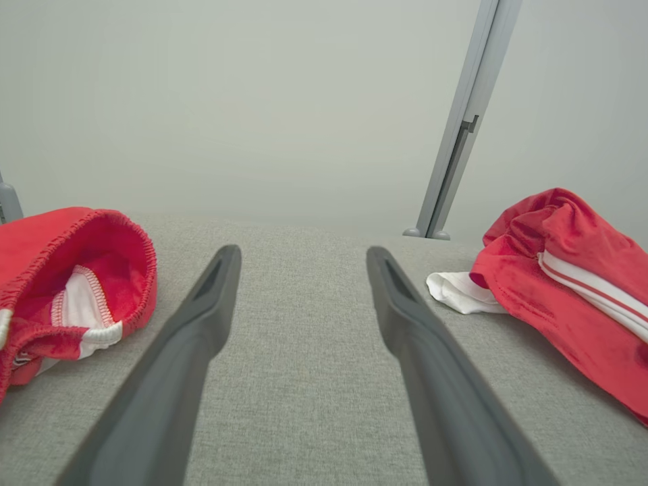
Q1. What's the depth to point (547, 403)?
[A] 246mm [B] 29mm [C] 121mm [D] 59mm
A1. [A] 246mm

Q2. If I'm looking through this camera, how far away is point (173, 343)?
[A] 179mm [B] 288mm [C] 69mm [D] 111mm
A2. [C] 69mm

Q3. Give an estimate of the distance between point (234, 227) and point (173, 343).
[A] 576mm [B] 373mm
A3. [B] 373mm

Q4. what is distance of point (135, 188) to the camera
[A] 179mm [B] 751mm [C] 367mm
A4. [B] 751mm

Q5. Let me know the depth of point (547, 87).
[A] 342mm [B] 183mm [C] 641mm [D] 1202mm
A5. [C] 641mm

